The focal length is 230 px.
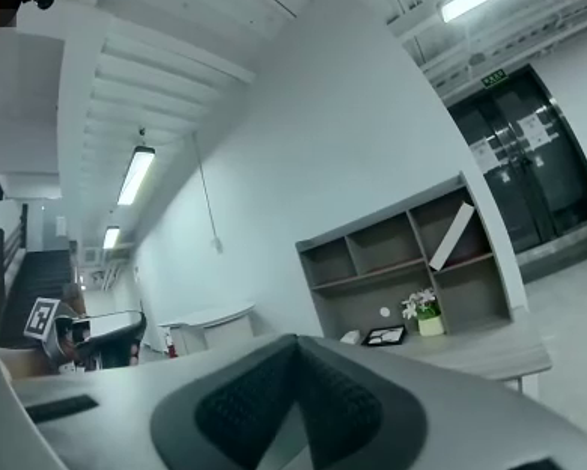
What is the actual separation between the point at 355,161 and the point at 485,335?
940 millimetres

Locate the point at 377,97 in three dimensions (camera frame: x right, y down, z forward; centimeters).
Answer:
(41.6, -68.4, 97.2)

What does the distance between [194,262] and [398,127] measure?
7.186ft

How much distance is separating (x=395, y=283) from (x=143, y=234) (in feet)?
12.828

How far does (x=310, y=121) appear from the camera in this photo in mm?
1238

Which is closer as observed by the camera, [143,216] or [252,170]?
[252,170]

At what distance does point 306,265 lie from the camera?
1228mm

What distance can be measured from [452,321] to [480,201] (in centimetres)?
51.3

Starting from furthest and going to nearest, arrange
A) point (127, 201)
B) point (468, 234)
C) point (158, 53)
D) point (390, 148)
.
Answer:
point (127, 201) > point (158, 53) > point (390, 148) > point (468, 234)

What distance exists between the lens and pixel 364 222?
1020 mm

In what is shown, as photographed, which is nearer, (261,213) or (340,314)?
(340,314)

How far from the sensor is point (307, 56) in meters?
1.194

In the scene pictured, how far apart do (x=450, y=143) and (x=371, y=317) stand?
89.9cm

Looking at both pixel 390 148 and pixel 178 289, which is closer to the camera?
pixel 390 148

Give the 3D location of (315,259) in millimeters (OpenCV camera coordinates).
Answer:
(124, 143, 1293)

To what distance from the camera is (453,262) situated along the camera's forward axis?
757mm

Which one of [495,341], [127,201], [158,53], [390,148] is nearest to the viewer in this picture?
[495,341]

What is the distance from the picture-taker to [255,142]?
155.6 cm

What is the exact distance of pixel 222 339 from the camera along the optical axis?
1190 millimetres

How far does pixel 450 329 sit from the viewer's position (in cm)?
79.5

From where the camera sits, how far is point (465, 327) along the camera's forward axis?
75.0 cm

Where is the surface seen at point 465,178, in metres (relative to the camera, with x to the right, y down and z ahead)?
(0.624, -0.196, 0.684)

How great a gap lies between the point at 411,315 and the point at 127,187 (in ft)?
8.697
